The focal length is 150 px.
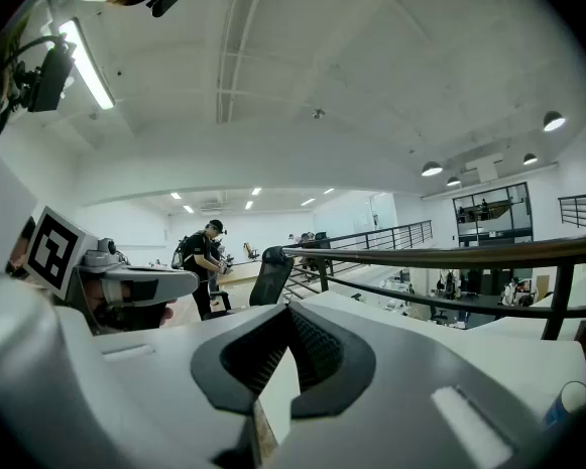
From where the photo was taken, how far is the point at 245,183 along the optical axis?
2545 millimetres

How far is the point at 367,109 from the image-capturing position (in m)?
2.409

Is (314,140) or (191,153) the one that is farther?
(314,140)

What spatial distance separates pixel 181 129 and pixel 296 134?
7.304 ft

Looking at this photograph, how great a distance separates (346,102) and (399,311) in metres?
6.131

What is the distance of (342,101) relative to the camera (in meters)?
2.246

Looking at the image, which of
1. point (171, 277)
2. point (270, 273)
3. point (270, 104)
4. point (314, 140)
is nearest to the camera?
point (171, 277)

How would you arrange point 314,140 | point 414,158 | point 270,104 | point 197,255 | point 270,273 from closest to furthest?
point 270,273, point 197,255, point 270,104, point 314,140, point 414,158

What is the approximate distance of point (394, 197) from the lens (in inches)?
186.47

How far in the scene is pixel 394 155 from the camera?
12.723 ft

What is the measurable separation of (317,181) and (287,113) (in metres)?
1.497

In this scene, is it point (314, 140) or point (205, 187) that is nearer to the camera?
point (205, 187)

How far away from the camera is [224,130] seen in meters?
2.310

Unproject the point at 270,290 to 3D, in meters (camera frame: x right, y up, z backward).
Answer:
(-0.196, -0.503, -1.299)

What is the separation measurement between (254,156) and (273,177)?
524 mm

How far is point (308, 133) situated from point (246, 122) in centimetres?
129.9

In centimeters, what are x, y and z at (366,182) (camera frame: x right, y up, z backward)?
(201.1, 141.9, -377.7)

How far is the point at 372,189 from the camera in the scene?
398.6cm

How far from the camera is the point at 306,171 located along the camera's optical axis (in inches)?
119.45

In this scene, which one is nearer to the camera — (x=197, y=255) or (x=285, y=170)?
(x=197, y=255)

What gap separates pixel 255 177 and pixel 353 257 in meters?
2.348

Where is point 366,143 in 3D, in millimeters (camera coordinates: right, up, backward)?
(1992, 2430, -3482)

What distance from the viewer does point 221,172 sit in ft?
7.731
